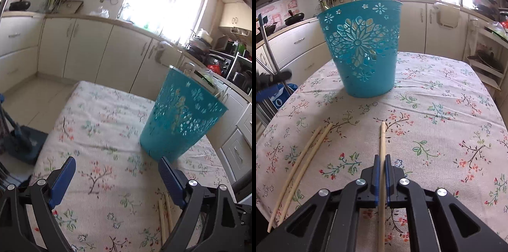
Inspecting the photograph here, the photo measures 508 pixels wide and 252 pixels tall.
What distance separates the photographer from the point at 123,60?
101.0 cm

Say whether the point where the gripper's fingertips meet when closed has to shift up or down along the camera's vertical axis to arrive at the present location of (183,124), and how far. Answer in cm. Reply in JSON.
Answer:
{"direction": "up", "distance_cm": 3.8}

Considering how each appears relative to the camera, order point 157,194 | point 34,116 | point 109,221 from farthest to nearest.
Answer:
point 34,116, point 157,194, point 109,221

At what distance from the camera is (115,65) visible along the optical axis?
1.041 m

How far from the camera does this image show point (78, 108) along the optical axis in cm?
24.7

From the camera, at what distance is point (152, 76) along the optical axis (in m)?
1.104

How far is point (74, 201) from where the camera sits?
4.46 inches

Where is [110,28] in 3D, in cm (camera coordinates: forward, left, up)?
(79.8, 12.0, 87.6)

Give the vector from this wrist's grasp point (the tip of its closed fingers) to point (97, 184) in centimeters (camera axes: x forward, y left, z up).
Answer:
(1.5, 2.7, -4.4)

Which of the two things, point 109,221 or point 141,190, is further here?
point 141,190

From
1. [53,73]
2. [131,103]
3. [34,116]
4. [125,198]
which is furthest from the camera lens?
[53,73]

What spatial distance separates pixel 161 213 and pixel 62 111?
0.857ft

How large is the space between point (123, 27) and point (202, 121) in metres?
1.089

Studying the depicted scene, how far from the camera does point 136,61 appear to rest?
101.3 cm

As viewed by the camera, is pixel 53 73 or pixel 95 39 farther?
pixel 53 73

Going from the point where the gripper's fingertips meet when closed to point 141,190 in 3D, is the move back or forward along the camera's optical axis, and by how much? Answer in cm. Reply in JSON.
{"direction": "forward", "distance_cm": 3.4}

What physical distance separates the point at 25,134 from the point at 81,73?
83.1 centimetres

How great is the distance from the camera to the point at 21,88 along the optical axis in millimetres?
818

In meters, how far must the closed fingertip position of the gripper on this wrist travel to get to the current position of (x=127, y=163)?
0.071

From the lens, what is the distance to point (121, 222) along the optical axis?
0.114 meters

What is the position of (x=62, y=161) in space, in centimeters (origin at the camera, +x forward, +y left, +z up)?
(14.7, 8.8, -5.0)

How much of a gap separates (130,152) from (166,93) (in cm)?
12.1

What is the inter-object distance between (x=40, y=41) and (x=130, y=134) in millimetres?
1384

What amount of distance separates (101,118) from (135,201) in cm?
17.7

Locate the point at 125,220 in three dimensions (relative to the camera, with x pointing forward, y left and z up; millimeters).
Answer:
(118, -2, -121)

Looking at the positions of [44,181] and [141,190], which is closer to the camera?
[44,181]

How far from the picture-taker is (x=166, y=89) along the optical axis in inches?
6.89
